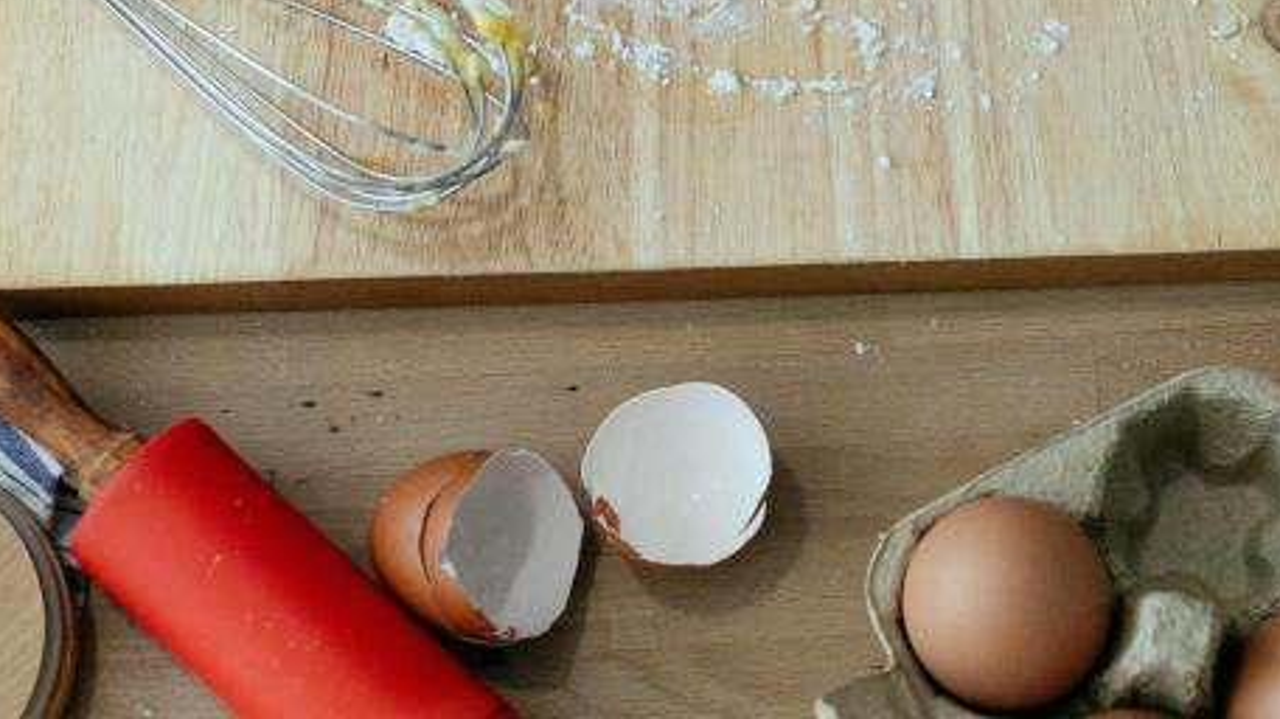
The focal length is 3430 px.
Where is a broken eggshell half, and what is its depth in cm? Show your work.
Pixel: (481, 543)
Endpoints: (369, 526), (576, 560)
Size in the image = sqrt((576 - 369)^2 + (560 - 526)^2) = 210 px
Physical size: about 4.9 cm
Depth = focal length * physical size / size in the image = 3430 * 4.9 / 210 = 80.0 cm
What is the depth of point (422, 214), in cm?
81.9
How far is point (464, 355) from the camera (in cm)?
83.1
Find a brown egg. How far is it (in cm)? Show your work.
Pixel: (1006, 602)
Endpoints: (983, 498), (1031, 706)
Size in the image = sqrt((1031 - 983)^2 + (706 - 498)^2) = 213 px
Physical size: about 4.6 cm
Depth = focal length * physical size / size in the image = 3430 * 4.6 / 213 = 74.1 cm
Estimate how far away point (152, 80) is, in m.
0.83
